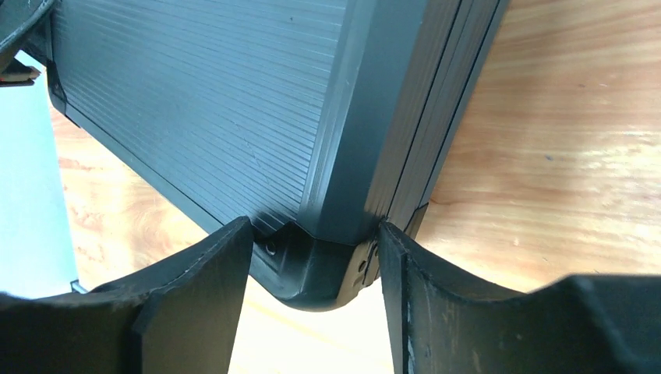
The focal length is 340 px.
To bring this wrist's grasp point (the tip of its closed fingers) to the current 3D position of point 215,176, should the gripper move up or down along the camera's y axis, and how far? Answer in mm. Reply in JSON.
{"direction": "up", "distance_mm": 22}

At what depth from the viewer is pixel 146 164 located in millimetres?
203

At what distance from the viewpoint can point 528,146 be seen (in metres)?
0.164

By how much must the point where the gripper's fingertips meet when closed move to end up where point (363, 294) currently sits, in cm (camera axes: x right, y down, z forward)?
(3.2, 6.1, 9.2)

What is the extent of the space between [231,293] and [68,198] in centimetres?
70.6

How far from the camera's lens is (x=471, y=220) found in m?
0.186

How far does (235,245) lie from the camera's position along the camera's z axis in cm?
11.9

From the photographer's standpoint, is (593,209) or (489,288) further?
(593,209)

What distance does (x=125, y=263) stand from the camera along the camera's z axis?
0.515 metres

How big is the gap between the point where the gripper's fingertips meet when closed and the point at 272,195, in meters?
0.025

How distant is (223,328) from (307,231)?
4.3cm

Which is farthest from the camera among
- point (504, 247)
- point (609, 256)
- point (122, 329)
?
point (504, 247)

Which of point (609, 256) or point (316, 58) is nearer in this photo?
point (316, 58)

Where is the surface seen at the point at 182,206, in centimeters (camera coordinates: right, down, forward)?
(-8.0, 1.2, 18.4)

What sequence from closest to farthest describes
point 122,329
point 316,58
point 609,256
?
point 122,329, point 316,58, point 609,256

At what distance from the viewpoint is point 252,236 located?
0.144 metres

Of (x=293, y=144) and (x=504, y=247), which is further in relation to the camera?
(x=504, y=247)

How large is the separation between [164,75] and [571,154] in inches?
8.11

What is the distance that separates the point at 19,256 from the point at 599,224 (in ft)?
2.884

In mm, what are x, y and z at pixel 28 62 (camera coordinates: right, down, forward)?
(-286, -117, 318)

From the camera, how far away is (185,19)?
0.527ft

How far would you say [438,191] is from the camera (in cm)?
19.5

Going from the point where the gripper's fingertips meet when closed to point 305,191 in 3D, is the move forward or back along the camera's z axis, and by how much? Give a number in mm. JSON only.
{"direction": "back", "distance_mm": 25}

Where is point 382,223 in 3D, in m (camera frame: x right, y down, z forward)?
(0.022, 0.015, 0.134)

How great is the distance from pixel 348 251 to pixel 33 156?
2.538 feet

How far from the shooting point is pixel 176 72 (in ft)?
0.556

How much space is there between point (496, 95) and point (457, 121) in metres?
0.029
